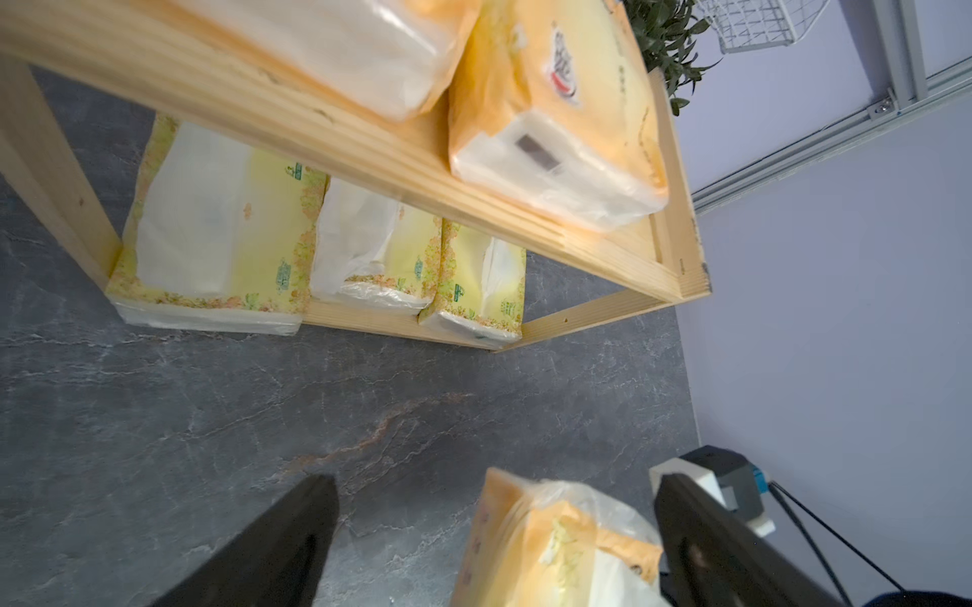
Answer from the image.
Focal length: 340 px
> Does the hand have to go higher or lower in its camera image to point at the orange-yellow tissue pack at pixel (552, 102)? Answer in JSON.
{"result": "up"}
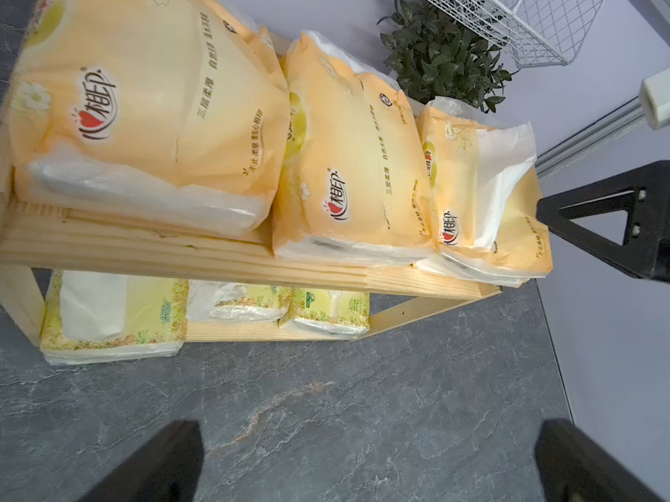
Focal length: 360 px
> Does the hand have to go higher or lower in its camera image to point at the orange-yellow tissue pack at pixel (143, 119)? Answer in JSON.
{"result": "up"}
